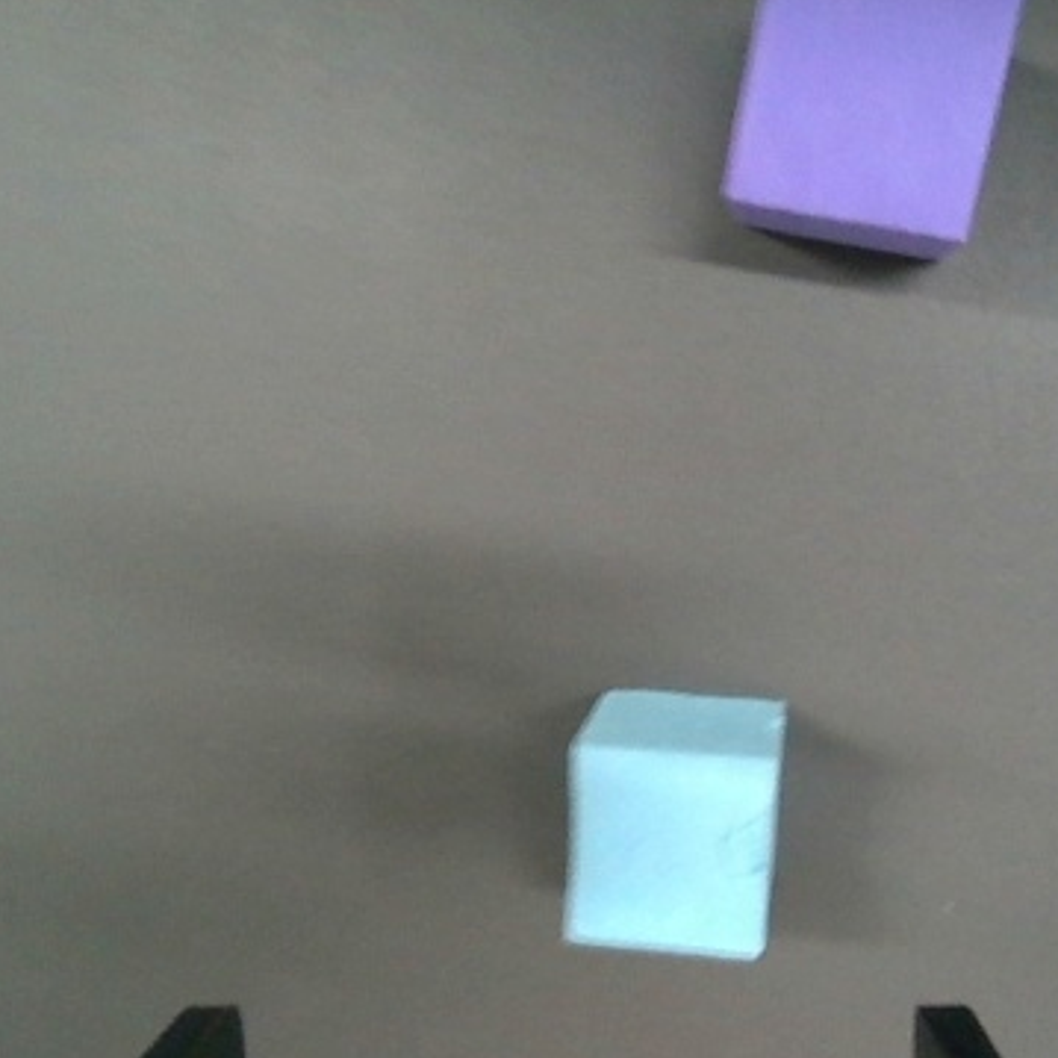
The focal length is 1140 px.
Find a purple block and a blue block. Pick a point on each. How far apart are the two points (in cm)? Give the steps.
Purple block: at (876, 66), depth ≈ 27.6 cm
Blue block: at (673, 770), depth ≈ 32.4 cm
Difference in the image plane ≈ 18.3 cm
Depth difference = 32.4 - 27.6 = 4.8 cm
Total distance = √(difference in the image plane² + depth difference²) = √(18.3² + 4.8²) = 18.9 cm
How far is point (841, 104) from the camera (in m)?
0.28
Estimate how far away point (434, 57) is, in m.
0.35
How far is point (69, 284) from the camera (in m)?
0.38
